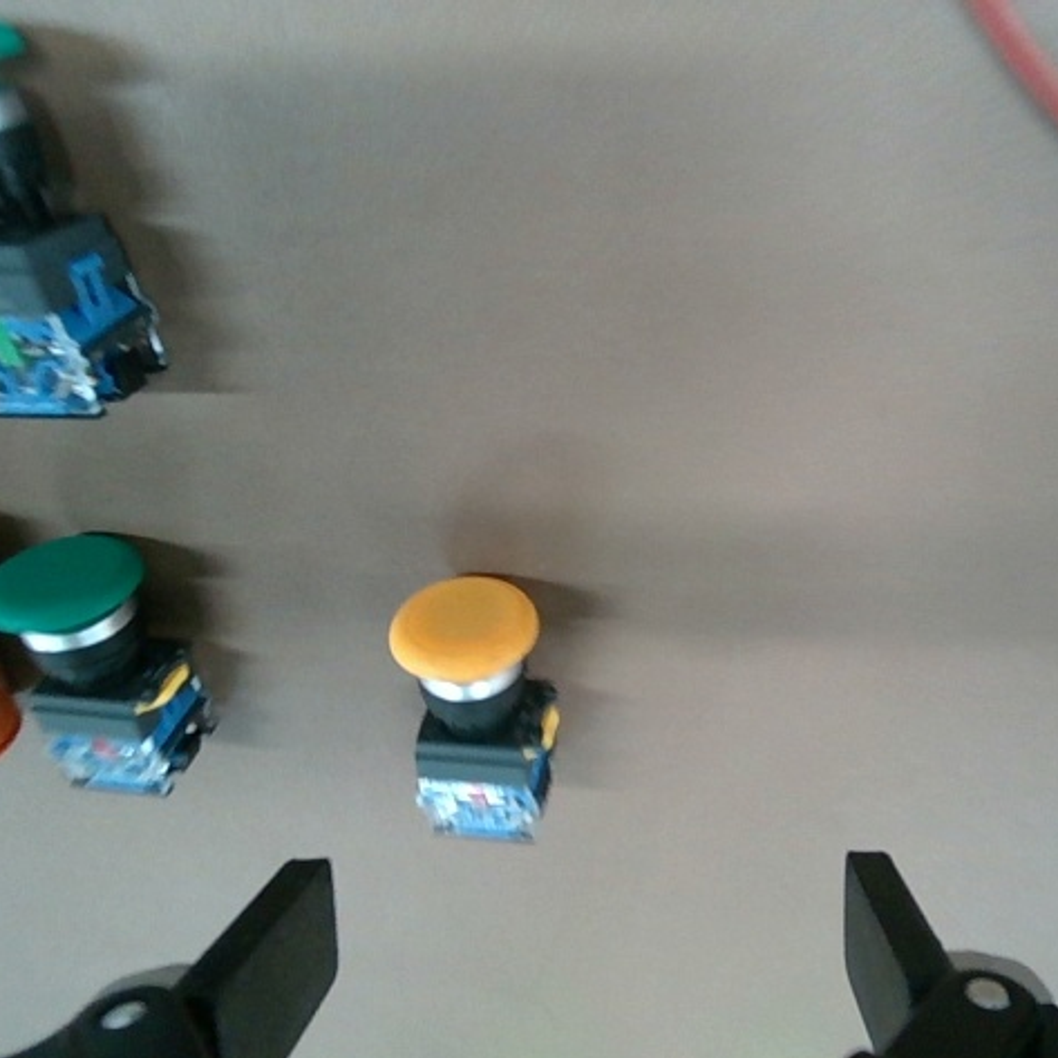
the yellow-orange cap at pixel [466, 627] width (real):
0.038 m.
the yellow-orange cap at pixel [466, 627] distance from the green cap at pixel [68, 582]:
0.112 m.
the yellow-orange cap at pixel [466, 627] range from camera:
0.225 m.
